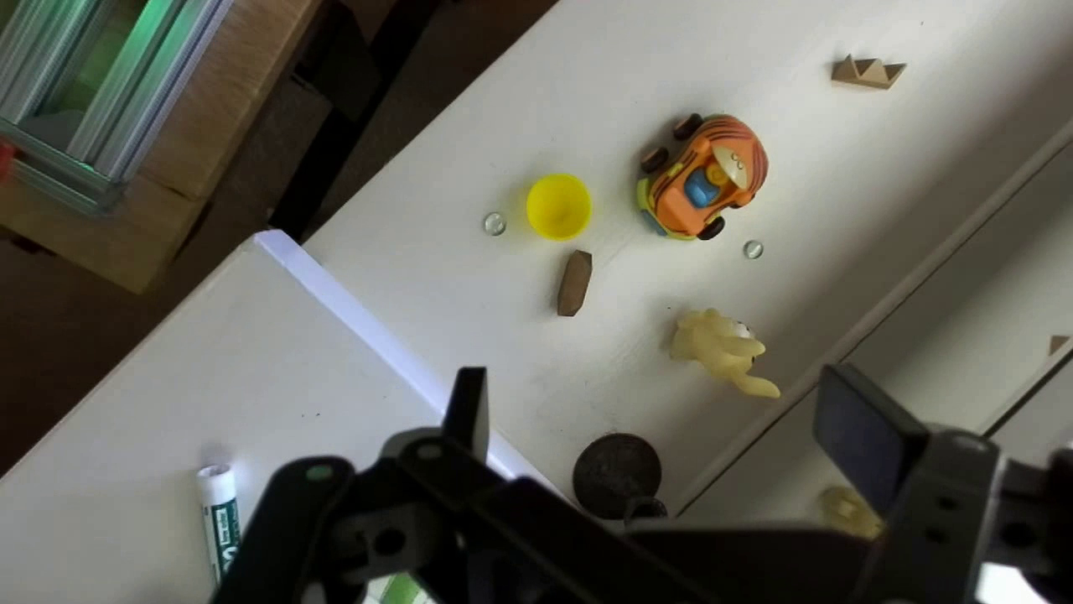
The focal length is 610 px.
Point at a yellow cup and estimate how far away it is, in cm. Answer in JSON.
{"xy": [557, 204], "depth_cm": 59.3}
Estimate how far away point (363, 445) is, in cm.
37.1
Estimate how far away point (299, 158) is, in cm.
126.5
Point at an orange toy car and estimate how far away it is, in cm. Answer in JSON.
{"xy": [713, 179], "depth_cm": 58.7}
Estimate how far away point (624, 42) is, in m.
0.59
